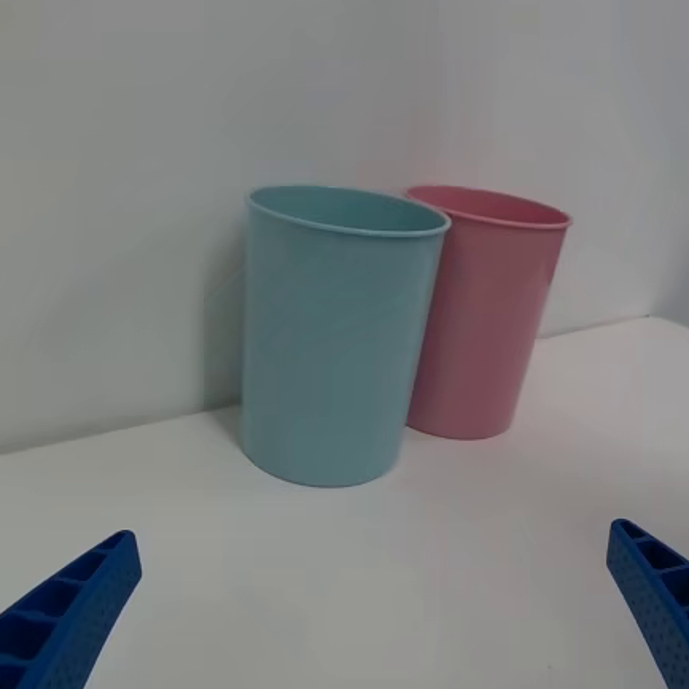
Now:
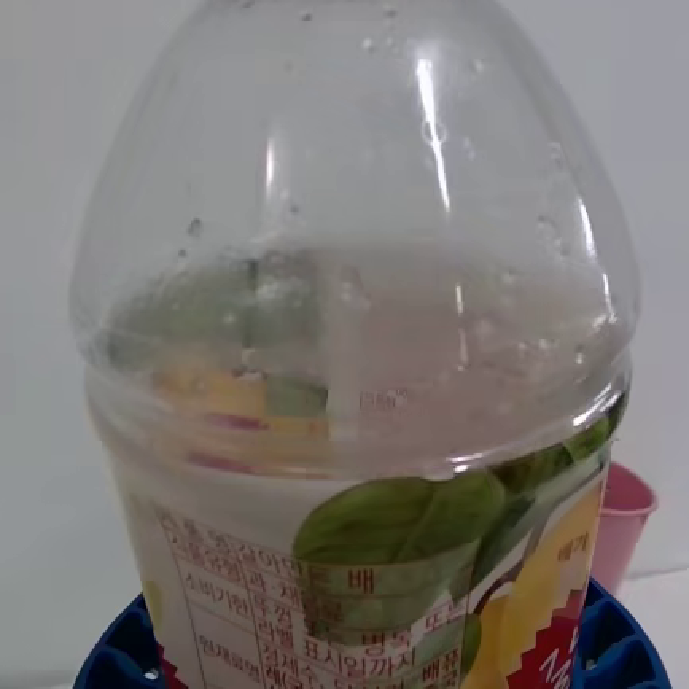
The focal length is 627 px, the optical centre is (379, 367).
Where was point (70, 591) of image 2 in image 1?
[73, 342]
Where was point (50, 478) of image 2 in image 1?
[33, 234]
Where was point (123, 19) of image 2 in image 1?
out of view
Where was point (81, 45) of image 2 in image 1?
out of view
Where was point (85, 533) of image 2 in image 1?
[76, 287]
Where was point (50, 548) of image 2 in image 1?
[47, 302]
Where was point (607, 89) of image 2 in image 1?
out of view
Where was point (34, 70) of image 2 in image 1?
out of view
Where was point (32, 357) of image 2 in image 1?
out of view
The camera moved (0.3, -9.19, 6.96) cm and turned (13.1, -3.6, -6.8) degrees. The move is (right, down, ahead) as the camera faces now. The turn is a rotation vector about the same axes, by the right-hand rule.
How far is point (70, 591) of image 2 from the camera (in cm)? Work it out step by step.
Same point in image 1: (73, 342)
Lens distortion: small
Corrected for the turn = (73, 342) rotated by (-13.1, 3.6, 6.8) degrees = (114, 452)
Disparity in y = 452 - 591 = -139 px
Pixels from centre = 452 - 367 = 85 px
Depth = (focal length * move down - pixels from centre * move ahead) / disparity = (627 * (-9.19) - 85 * 6.96) / (-139) = (-5762.13 - 591.6) / (-139) = -6353.73 / (-139) = 45.7 cm
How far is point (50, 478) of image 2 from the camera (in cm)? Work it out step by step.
Same point in image 1: (33, 234)
Lens distortion: small
Corrected for the turn = (33, 234) rotated by (-13.1, 3.6, 6.8) degrees = (100, 346)
Disparity in y = 346 - 478 = -132 px
Pixels from centre = 346 - 367 = -21 px
Depth = (focal length * move down - pixels from centre * move ahead) / disparity = (627 * (-9.19) - (-21) * 6.96) / (-132) = (-5762.13 - (-146.16)) / (-132) = -5615.97 / (-132) = 42.5 cm
